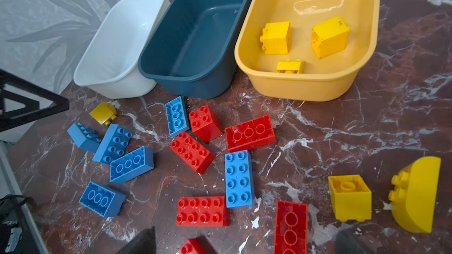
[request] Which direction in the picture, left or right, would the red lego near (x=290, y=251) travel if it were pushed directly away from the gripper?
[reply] Right
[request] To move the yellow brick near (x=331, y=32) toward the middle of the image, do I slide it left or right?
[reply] Left
